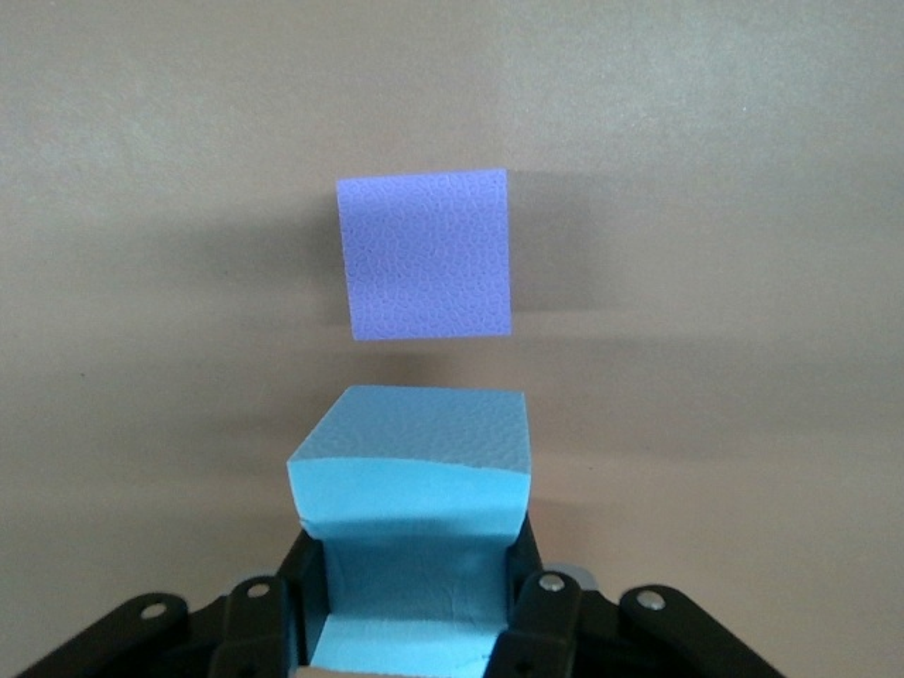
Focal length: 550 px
Give your best guess for how wide the purple block is. [centimeters] Number only.
Answer: 5.8
For this image, determine the depth of the purple block. [centimeters] Number only.
Answer: 19.1
